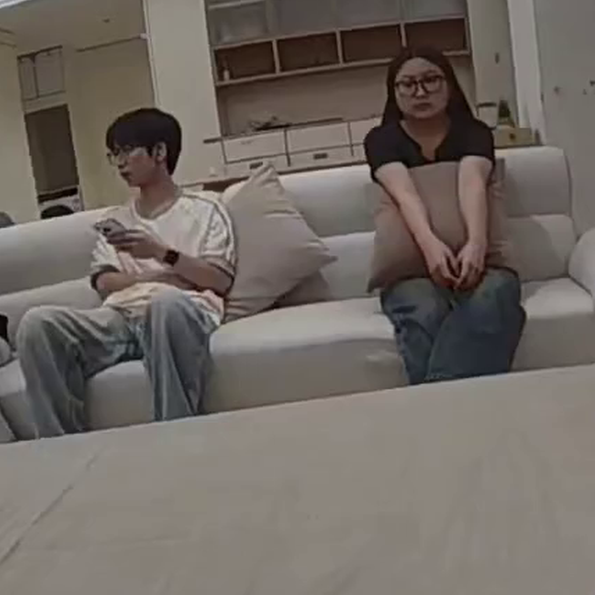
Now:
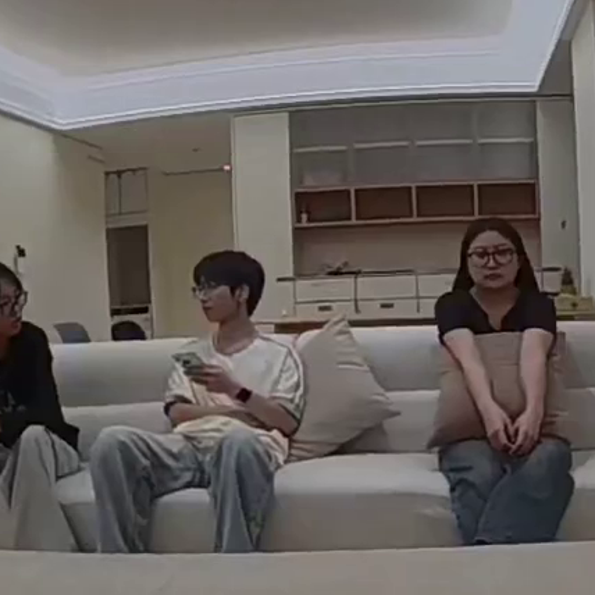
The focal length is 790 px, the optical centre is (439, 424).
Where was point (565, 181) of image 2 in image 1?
[495, 13]
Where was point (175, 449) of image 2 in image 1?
[105, 323]
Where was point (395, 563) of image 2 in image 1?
[338, 410]
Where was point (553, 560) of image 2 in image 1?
[508, 392]
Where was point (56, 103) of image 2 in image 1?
out of view
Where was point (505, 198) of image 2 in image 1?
[434, 35]
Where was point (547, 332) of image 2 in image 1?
[484, 160]
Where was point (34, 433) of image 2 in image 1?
out of view
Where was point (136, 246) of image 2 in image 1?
[58, 128]
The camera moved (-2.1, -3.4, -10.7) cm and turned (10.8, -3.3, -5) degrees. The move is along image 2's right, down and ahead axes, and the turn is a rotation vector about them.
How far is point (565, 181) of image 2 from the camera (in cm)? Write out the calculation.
Same point in image 1: (495, 13)
Lens distortion: too large to triangulate
Depth ≈ 577.3 cm
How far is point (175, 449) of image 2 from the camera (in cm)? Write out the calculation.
Same point in image 1: (105, 323)
Lens distortion: too large to triangulate
Depth ≈ 226.5 cm
